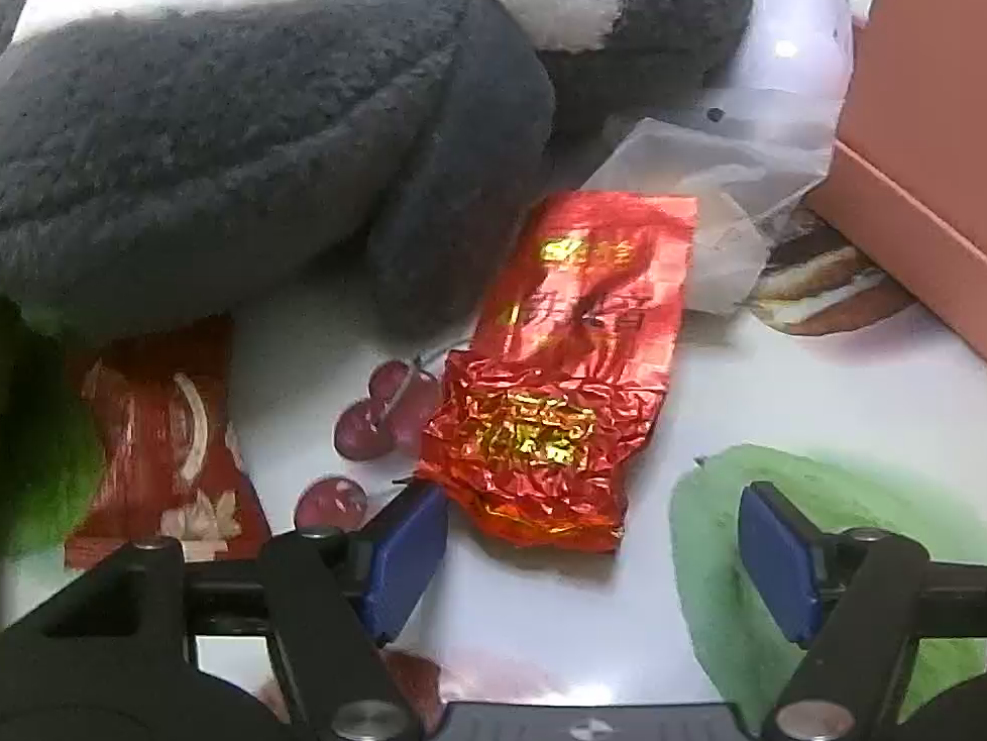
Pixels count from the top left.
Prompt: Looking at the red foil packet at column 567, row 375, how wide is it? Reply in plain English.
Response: Approximately 5.1 centimeters.

